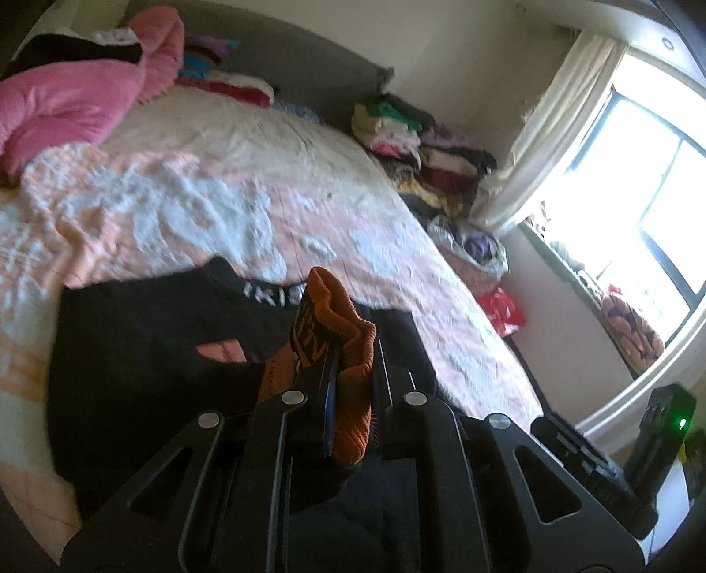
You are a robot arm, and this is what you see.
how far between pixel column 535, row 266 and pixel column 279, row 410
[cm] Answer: 188.6 cm
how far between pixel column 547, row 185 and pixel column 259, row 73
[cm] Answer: 198.6 cm
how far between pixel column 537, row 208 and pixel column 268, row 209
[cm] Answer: 202.1 cm
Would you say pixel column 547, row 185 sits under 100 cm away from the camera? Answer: no
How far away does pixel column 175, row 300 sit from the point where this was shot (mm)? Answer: 215 mm
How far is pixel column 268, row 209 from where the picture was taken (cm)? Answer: 45.0 cm
